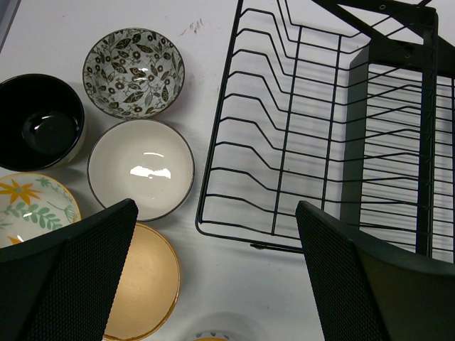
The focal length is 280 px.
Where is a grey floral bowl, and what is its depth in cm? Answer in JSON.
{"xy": [133, 76], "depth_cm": 37.3}
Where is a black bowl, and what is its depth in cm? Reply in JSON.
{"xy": [41, 115], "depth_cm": 34.6}
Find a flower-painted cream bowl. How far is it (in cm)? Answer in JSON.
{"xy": [37, 205], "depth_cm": 33.2}
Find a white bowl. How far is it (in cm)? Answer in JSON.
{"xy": [141, 161], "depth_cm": 34.6}
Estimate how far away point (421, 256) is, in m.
0.078
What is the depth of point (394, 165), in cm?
38.5
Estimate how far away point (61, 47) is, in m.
0.387
